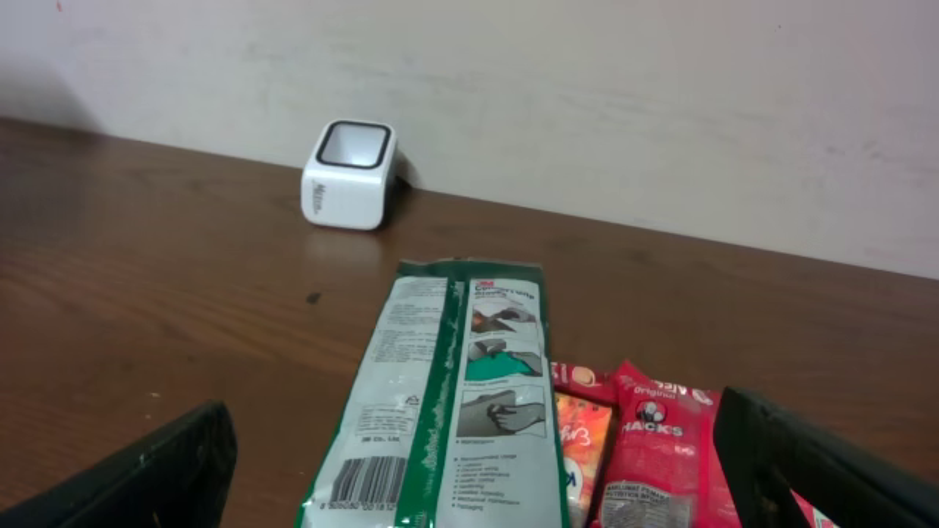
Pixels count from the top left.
If the white scanner is towed to the left on screen, is it being pulled toward the orange-red snack packet located at (584, 417)? no
In a depth visualization where nearer surfaces are drawn brighter, which would appear darker, the white scanner or the orange-red snack packet located at (584, 417)? the white scanner
Viewing this image upside down (turned, not mirrored), which side of the white scanner is the orange-red snack packet located at (584, 417) on, right or left? left
Is it false that the green packet located at (442, 461) is closer to the camera than the white scanner? no
